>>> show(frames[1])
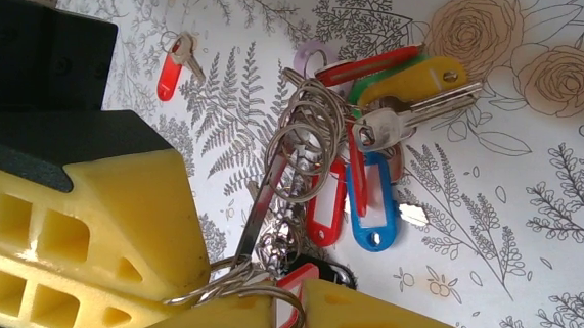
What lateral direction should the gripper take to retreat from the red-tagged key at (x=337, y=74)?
left

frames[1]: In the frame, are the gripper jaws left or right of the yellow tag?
left

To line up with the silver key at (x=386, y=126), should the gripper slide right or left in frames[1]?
right

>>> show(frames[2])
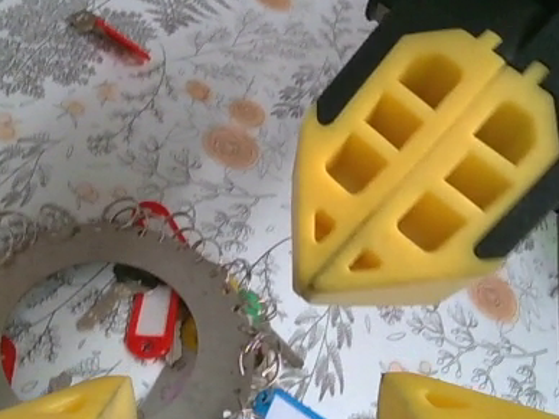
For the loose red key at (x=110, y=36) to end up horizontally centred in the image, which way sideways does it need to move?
right

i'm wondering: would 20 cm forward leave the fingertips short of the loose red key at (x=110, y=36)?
yes

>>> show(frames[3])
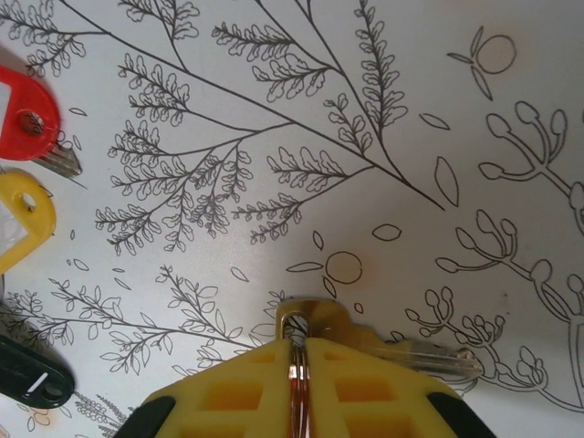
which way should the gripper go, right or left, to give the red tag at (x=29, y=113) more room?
right

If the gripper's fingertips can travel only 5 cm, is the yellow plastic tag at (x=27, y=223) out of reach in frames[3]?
yes

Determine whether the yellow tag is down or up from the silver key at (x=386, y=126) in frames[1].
up

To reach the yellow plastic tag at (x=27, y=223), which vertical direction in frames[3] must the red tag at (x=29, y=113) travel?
down

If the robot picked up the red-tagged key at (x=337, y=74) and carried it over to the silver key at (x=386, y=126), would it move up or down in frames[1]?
down

